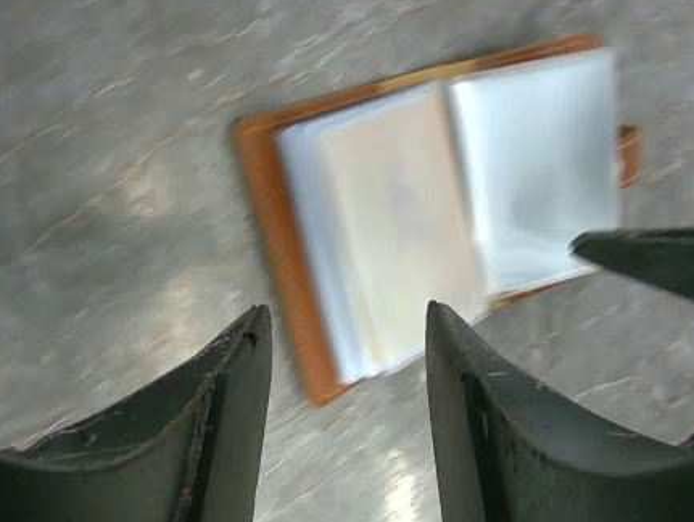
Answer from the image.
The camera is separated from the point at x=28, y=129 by 16.6 centimetres.
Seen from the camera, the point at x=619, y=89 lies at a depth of 30.5 centimetres.
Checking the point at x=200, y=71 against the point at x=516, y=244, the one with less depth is the point at x=200, y=71.
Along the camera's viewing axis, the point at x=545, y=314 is 30.0 centimetres out.
